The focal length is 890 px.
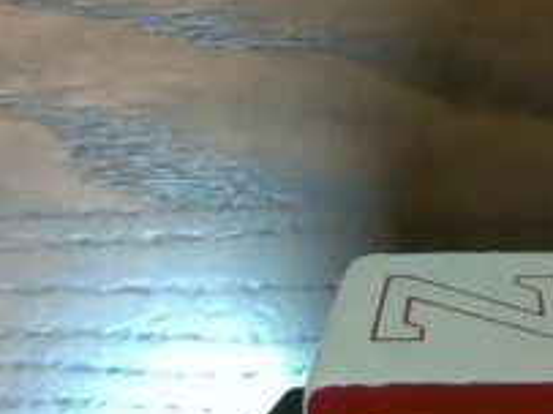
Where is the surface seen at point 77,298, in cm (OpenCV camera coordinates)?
(-2.5, 1.2, 12.7)

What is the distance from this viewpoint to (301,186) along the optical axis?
0.387 ft

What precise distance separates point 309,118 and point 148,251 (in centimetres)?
2.8

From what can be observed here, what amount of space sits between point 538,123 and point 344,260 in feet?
0.102

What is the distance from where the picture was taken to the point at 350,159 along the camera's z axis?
11.6 centimetres

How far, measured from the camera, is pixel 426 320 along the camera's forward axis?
0.084m

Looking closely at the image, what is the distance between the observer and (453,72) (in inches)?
4.36

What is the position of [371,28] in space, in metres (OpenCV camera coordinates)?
(0.012, -0.023, 0.112)

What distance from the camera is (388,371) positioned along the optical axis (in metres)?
0.075

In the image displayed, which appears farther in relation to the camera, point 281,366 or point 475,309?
point 281,366

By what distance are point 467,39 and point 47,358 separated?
0.231ft

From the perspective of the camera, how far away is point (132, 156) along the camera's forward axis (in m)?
0.122

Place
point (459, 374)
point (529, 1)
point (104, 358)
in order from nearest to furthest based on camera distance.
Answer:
1. point (459, 374)
2. point (529, 1)
3. point (104, 358)

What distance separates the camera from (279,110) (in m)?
0.117

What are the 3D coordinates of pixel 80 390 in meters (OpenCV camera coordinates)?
(-0.025, 0.024, 0.129)

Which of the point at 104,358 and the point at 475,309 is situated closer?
the point at 475,309

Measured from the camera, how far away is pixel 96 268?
12.6 centimetres

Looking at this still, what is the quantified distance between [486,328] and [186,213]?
2.05 inches

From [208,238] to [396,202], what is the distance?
0.083 ft

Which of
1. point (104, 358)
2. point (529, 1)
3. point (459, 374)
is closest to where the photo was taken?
point (459, 374)

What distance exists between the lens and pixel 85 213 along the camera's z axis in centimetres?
12.5
